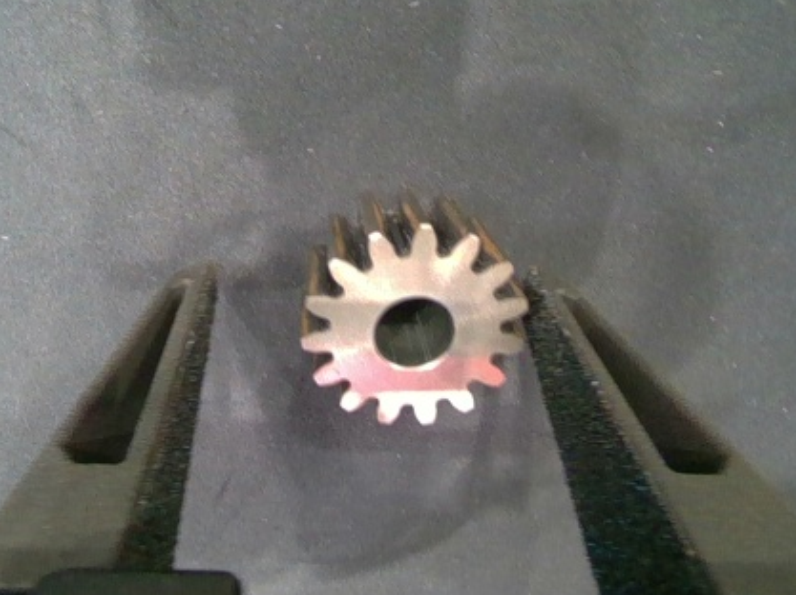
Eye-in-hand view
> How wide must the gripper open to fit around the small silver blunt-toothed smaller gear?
40 millimetres
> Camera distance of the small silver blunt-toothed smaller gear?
123 millimetres
